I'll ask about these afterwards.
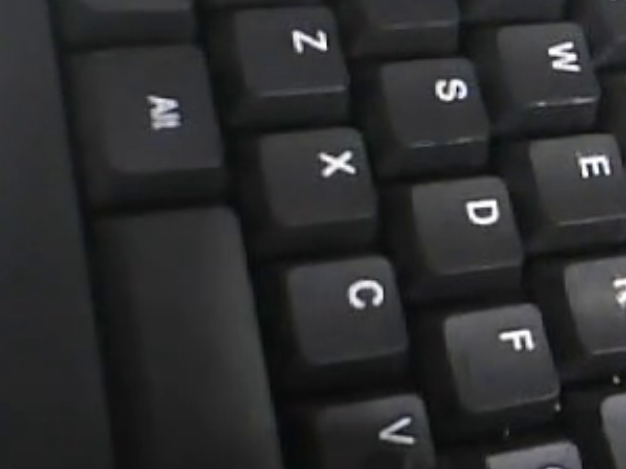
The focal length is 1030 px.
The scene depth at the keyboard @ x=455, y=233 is 14 cm.
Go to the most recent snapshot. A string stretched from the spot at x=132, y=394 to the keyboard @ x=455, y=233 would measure 5 cm.
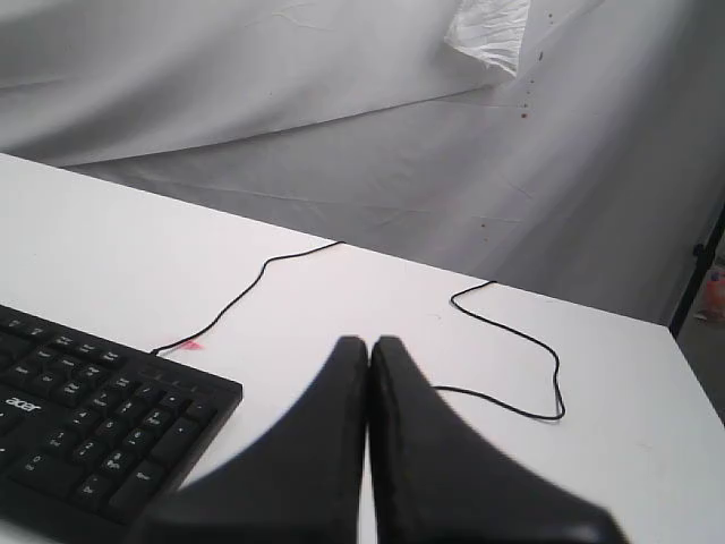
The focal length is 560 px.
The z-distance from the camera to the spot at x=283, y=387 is 43 cm.
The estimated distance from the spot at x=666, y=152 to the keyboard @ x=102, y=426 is 101 cm.
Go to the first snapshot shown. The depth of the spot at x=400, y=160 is 14 cm.
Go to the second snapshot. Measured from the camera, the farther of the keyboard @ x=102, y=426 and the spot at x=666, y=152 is the spot at x=666, y=152.
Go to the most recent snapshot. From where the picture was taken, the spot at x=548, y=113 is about 103 cm away.
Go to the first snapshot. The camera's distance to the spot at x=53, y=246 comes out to 13 cm.
